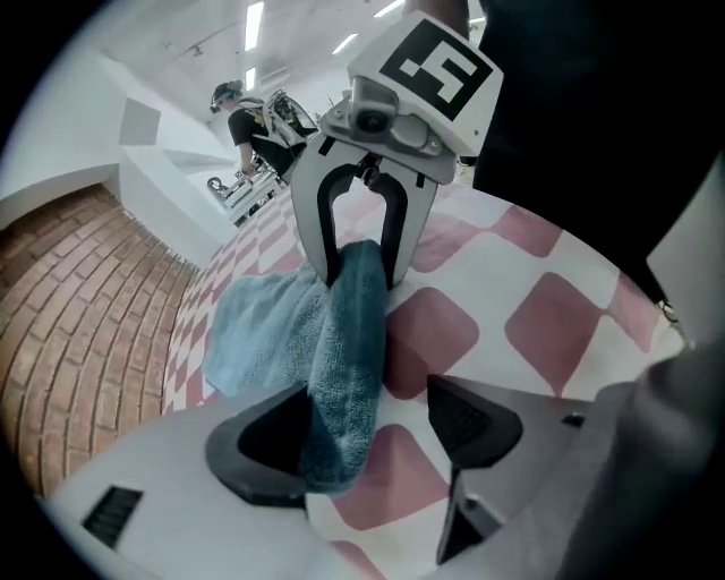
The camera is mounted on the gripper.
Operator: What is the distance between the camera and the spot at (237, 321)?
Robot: 19.4 centimetres
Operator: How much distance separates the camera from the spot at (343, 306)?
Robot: 12.3 centimetres
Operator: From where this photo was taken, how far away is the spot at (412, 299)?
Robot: 14.6 centimetres
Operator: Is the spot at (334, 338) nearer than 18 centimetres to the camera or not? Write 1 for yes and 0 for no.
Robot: 1
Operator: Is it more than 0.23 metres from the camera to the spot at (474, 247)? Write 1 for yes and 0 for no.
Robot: 0
